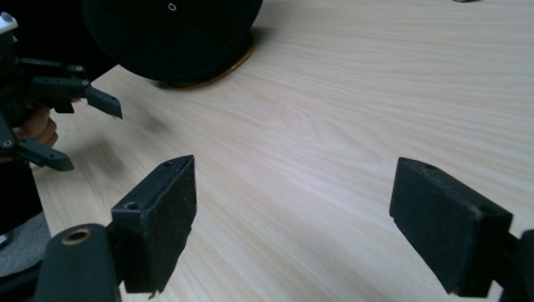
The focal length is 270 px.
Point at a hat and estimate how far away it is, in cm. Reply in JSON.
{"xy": [176, 40], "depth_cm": 34.4}
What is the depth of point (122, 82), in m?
0.508
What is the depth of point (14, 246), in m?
1.161
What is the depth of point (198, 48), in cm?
34.9
